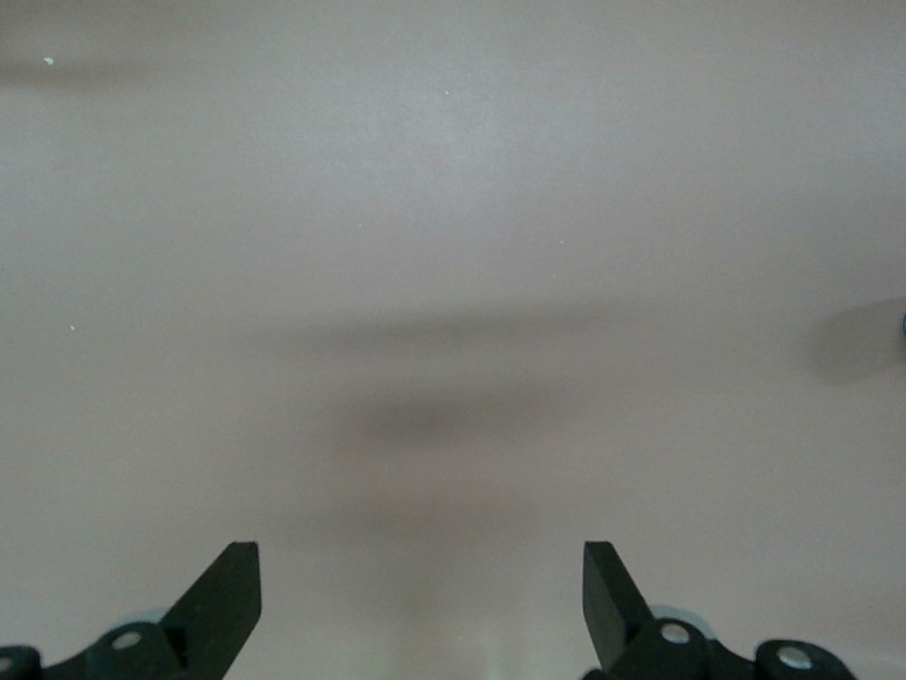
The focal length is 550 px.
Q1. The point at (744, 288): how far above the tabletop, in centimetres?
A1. Its height is 0.0 centimetres.

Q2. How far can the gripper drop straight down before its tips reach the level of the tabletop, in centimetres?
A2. The drop is 40.1 centimetres.

